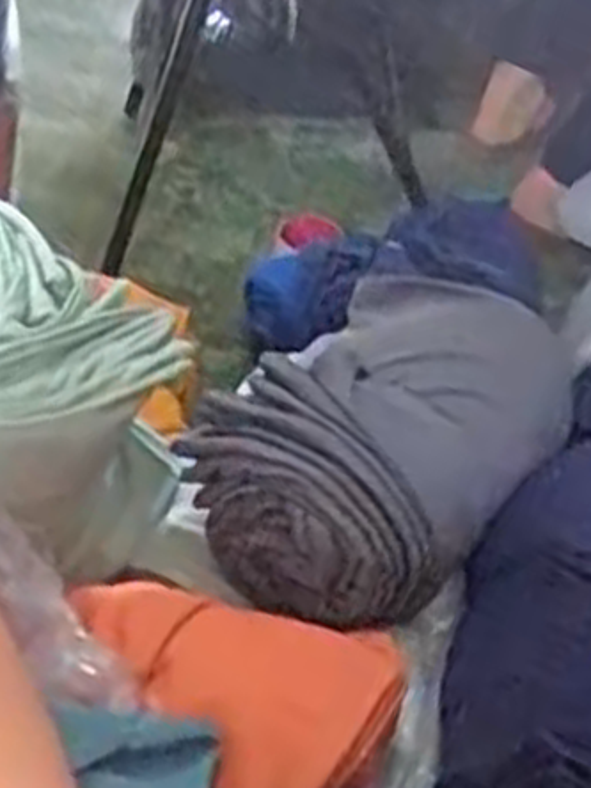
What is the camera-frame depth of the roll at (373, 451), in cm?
109.2
